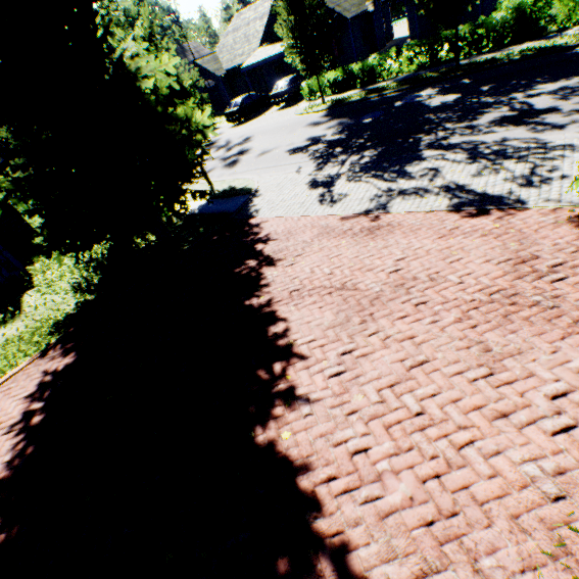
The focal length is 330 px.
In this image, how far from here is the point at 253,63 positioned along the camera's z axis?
3025cm

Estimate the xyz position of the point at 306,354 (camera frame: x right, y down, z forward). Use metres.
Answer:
(0.29, 1.01, 5.05)

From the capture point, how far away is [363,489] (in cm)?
321

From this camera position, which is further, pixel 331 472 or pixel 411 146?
pixel 411 146

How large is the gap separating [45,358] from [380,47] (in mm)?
37822

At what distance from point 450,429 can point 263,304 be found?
4.08 metres

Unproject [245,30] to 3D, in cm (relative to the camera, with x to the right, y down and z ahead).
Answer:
(-462, -2803, 3584)

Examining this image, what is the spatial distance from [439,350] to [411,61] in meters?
21.4

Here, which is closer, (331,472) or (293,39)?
(331,472)

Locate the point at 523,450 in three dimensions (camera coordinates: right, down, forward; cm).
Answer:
(226, 155, 303)

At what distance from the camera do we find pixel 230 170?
57.4 feet

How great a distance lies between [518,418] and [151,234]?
1274 cm

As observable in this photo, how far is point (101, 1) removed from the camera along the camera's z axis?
116ft

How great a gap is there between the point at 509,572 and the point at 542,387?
1893mm

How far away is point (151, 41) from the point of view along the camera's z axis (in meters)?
12.8

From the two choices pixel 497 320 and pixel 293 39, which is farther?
pixel 293 39

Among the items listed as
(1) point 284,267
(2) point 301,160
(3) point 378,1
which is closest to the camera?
(1) point 284,267

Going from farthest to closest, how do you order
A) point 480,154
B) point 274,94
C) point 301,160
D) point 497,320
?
point 274,94 → point 301,160 → point 480,154 → point 497,320

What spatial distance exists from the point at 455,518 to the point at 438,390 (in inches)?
53.7

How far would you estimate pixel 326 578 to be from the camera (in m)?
2.74

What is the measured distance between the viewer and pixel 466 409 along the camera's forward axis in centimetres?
353

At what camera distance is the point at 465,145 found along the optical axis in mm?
9763

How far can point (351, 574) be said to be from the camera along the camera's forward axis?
2.70 metres
